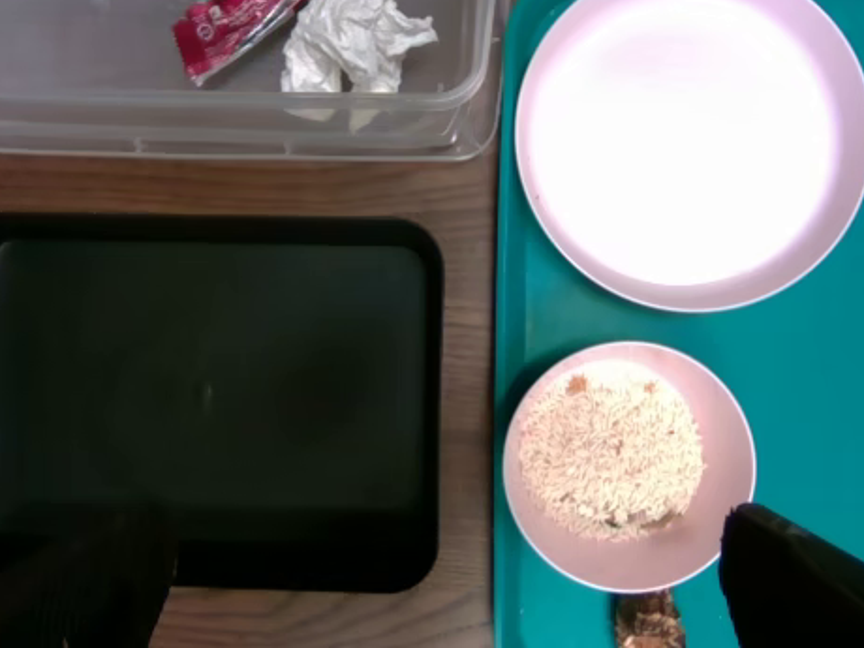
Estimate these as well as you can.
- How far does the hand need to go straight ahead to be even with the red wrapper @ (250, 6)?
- 0.278 meters.
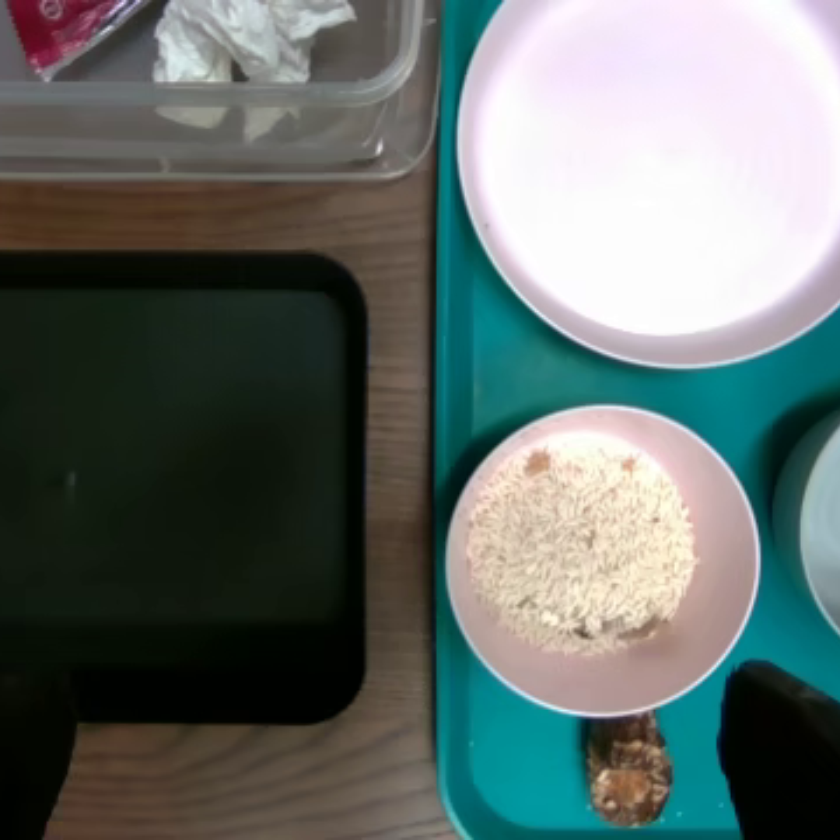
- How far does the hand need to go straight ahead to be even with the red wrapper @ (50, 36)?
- 0.257 meters.
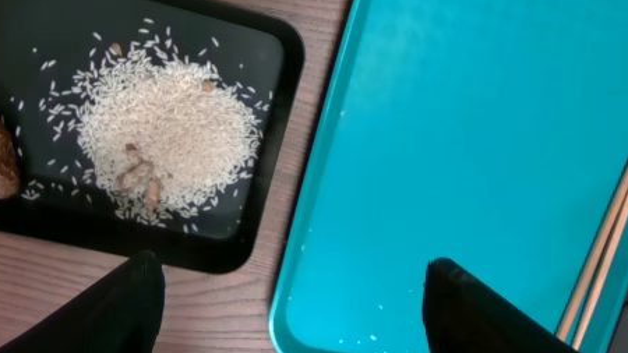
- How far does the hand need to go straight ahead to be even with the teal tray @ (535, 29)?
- 0.290 meters.
